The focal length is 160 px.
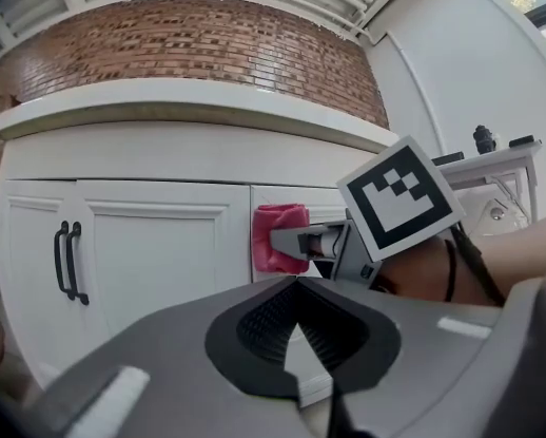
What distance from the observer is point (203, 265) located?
0.221 meters

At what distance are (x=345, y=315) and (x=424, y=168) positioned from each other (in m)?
0.097

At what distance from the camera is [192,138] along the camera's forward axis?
0.702 ft

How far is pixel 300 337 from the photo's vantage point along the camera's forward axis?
0.830ft

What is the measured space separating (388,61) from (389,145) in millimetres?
1580

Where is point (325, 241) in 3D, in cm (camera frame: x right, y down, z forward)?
(4.6, 2.1, 13.8)

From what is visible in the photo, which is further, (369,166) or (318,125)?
(318,125)

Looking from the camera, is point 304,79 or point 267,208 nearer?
point 267,208

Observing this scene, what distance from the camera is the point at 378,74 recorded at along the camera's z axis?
0.948 m

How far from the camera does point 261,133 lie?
0.242m

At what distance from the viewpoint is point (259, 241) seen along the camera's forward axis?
215mm

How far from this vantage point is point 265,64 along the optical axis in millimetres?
712

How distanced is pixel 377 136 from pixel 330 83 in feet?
3.234

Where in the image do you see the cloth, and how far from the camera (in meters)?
(264, 240), 0.213 meters

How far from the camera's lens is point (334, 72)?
856mm

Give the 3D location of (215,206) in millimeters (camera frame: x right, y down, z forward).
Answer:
(-82, -17, 224)

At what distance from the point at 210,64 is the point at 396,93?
146.3 centimetres

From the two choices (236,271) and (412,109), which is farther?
(412,109)
